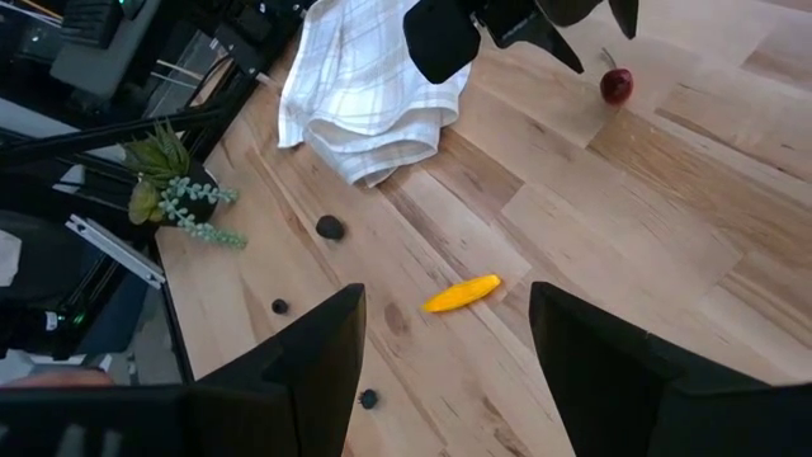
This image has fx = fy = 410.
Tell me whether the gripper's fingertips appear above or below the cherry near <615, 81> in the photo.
In the photo, the gripper's fingertips are below the cherry near <615, 81>.
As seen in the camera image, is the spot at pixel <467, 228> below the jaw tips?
No.
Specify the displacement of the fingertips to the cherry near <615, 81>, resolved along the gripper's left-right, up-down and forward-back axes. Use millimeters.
Roughly 127 mm to the right, 51 mm up and 202 mm forward.
